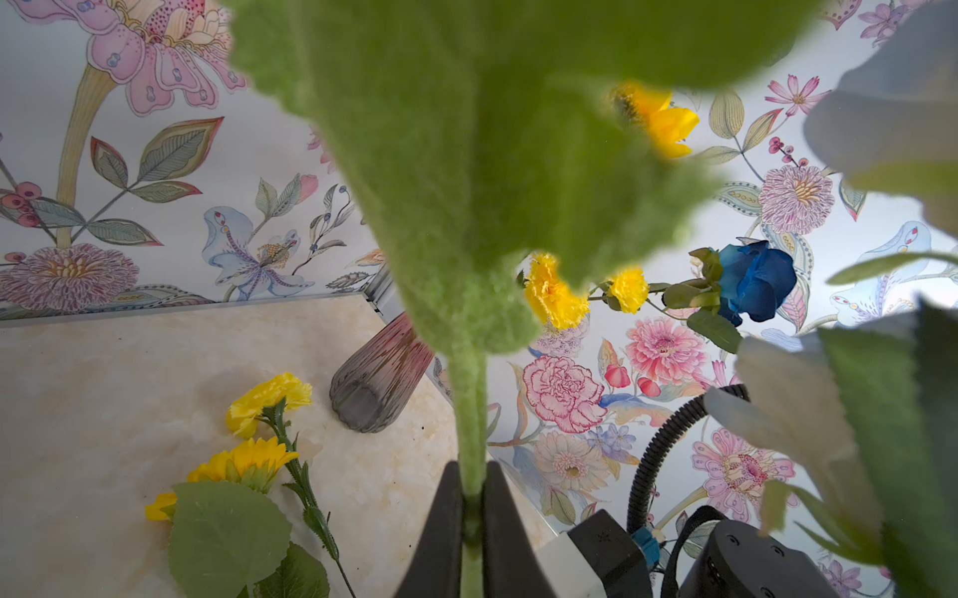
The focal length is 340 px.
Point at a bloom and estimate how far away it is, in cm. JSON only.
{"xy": [564, 391], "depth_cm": 65.0}
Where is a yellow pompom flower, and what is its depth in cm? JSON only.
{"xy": [287, 387], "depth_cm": 35.8}
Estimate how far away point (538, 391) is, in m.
0.667
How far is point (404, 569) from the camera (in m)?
0.364
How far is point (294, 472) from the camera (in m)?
0.334
